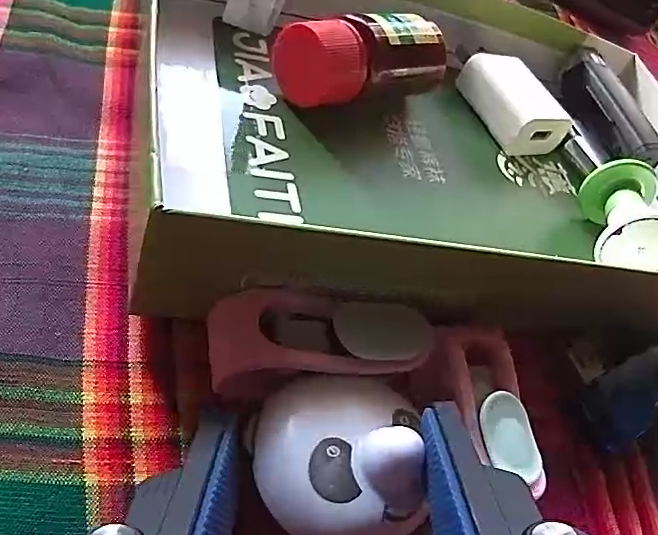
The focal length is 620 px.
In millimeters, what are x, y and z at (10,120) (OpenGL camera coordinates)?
(-90, 42, -155)

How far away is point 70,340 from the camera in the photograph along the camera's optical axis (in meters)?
0.128

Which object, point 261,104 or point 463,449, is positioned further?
point 261,104

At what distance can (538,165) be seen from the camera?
237 mm

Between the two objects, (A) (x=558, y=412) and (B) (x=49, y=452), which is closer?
(B) (x=49, y=452)

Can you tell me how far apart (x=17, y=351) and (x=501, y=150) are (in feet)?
0.608

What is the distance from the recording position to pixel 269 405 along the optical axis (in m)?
0.123

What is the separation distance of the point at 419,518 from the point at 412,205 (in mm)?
103

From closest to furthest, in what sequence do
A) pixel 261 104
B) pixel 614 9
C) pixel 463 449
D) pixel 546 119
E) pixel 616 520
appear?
pixel 463 449, pixel 616 520, pixel 261 104, pixel 546 119, pixel 614 9

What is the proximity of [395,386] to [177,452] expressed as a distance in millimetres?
50

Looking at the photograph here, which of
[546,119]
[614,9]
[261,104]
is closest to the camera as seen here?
[261,104]

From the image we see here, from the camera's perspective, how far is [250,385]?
125 millimetres

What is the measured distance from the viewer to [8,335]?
0.400 feet

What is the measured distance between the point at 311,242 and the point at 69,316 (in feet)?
0.191

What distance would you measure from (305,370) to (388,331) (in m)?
0.022

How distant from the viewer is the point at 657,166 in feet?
0.814

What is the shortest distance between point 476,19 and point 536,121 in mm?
63

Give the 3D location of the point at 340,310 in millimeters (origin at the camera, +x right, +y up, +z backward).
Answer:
(2, -9, -133)

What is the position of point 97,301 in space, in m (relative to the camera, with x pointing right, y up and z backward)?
(-0.054, -0.008, -0.136)

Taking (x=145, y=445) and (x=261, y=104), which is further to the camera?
(x=261, y=104)

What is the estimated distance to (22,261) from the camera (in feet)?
0.437

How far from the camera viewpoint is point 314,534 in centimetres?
10.9

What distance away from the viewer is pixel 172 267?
120mm
